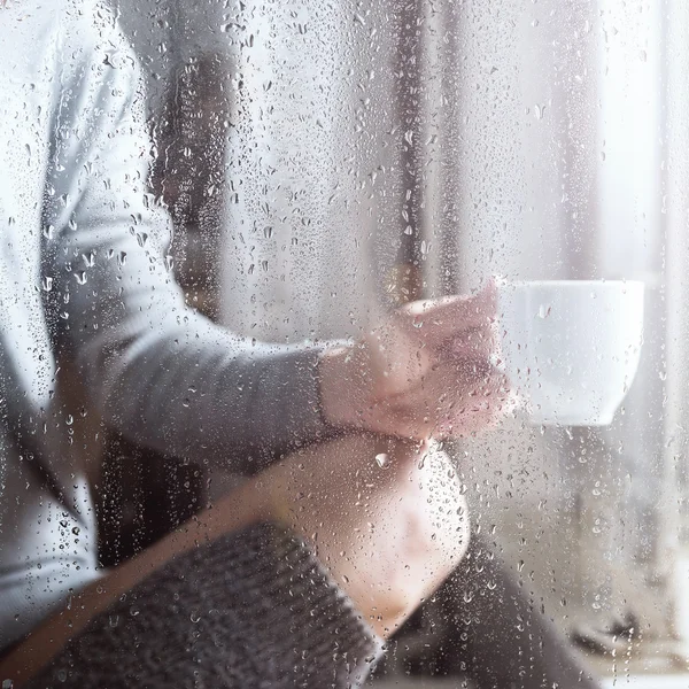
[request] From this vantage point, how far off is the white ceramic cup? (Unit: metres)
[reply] In this image, the depth of the white ceramic cup is roughly 0.799 m.
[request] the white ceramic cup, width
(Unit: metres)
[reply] From the image, the width of the white ceramic cup is estimated at 0.092 m.
